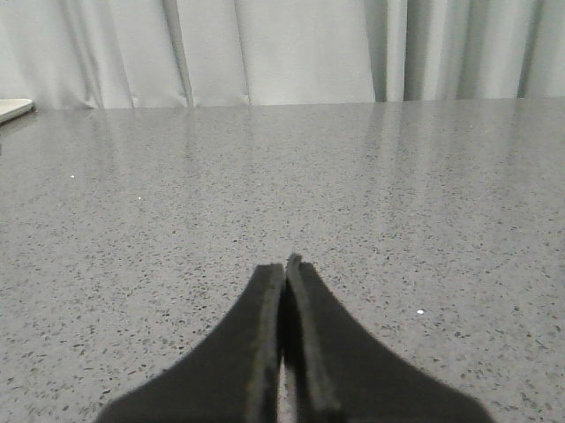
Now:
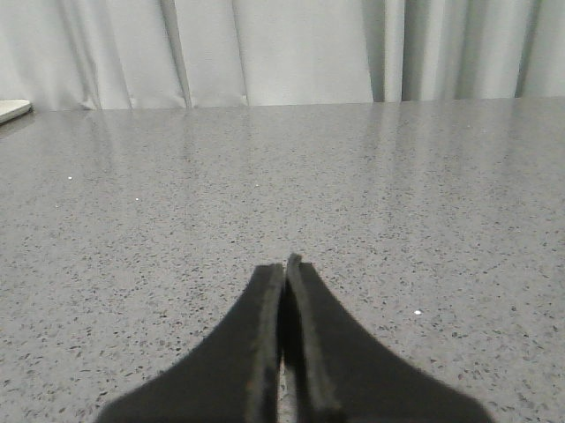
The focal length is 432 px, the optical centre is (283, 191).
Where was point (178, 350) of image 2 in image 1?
[181, 348]
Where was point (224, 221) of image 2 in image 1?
[227, 220]
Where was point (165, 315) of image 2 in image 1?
[168, 313]
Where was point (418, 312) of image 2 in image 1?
[420, 311]
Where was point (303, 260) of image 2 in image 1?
[304, 260]
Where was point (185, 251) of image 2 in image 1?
[188, 250]
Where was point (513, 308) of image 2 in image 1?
[516, 308]
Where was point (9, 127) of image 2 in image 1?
[11, 126]
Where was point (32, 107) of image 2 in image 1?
[34, 106]
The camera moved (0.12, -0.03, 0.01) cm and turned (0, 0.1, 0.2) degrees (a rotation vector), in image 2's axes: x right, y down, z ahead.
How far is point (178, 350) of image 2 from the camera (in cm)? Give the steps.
In image 1: (181, 348)
Lens distortion: small
Without the rotation = (181, 348) rotated by (0, -0.1, -0.2) degrees = (181, 348)
Shift in x = 181 - 178 = 3 px, too small to triangulate
Depth ≈ 21.0 cm
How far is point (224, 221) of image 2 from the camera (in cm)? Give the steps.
In image 1: (227, 220)
Lens distortion: small
Without the rotation = (227, 220) rotated by (0, -0.1, -0.2) degrees = (226, 220)
Shift in x = 226 - 224 = 2 px, too small to triangulate
Depth ≈ 33.0 cm
